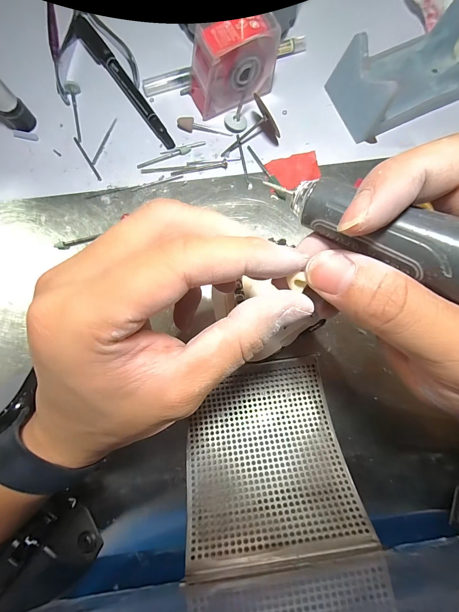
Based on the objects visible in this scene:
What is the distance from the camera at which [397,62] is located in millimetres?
239

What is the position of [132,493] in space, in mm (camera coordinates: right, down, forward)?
(-78, 151, 230)

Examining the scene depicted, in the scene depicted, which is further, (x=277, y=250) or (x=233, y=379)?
(x=233, y=379)

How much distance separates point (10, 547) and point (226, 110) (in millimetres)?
327

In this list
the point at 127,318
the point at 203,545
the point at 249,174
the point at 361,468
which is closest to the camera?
the point at 127,318

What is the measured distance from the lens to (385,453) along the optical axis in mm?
204

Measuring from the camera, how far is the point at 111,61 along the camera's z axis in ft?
0.78

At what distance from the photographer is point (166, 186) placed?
0.23 meters

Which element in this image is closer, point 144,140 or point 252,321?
point 252,321

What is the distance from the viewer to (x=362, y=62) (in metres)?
0.21

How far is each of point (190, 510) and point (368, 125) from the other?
297mm

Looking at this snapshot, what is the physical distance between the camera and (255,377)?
206mm

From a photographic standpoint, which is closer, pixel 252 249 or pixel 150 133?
pixel 252 249

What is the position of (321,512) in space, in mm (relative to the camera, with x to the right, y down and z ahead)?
(51, 114, 159)

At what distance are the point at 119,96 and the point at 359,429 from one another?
330 mm

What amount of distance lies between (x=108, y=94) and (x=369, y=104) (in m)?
0.21

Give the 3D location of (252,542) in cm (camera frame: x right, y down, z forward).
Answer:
(1.2, 12.4, 15.1)

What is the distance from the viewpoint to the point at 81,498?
0.20m

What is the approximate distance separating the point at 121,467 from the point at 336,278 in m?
0.22

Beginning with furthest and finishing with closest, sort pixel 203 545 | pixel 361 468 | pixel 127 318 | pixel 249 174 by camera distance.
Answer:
pixel 249 174 > pixel 361 468 > pixel 203 545 > pixel 127 318

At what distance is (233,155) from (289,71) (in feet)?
0.31

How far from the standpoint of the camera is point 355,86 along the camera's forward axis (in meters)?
0.22

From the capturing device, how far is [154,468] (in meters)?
0.25
